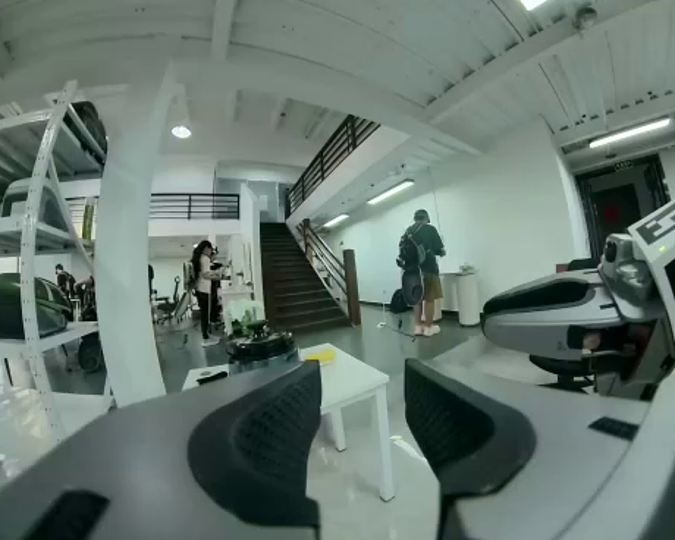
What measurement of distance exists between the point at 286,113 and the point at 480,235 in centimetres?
665.4

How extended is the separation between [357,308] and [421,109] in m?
3.053

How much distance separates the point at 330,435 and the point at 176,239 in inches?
273.74

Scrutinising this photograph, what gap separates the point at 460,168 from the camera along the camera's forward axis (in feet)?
9.687

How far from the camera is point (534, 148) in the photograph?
1.918 metres

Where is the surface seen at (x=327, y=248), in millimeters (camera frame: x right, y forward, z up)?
(-199, 4535, 434)

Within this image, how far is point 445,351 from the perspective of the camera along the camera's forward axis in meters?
2.071

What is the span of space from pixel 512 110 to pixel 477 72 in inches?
36.79

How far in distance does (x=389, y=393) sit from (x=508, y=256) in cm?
232.8

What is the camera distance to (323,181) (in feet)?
14.040

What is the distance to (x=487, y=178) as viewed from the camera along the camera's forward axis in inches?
101.50

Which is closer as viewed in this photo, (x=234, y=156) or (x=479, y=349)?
(x=479, y=349)

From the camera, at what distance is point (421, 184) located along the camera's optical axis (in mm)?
3693

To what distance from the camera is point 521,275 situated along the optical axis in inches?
91.02

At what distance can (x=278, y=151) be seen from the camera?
706.0 cm

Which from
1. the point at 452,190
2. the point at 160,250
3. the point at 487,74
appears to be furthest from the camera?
the point at 160,250

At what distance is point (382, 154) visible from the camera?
2665 millimetres

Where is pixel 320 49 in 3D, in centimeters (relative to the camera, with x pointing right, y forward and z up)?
(-17.6, 125.5, 169.8)

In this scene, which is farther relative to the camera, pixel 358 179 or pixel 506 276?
pixel 358 179

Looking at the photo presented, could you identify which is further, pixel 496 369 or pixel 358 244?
pixel 358 244

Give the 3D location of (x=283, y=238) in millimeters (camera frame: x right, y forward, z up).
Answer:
(-1549, 6293, 894)

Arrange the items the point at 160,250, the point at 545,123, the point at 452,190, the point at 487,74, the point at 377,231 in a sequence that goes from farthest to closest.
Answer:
1. the point at 160,250
2. the point at 377,231
3. the point at 452,190
4. the point at 545,123
5. the point at 487,74

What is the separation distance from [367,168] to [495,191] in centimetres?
187.3
